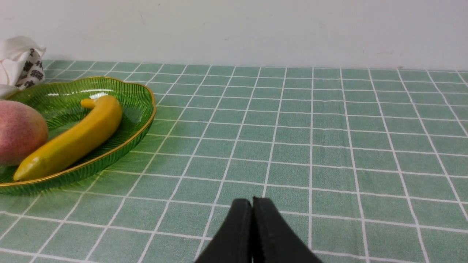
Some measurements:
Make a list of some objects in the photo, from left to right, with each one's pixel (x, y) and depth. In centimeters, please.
1. white patterned cloth: [21, 68], 51.5 cm
2. green plate: [59, 103], 49.4 cm
3. yellow banana: [104, 118], 42.2 cm

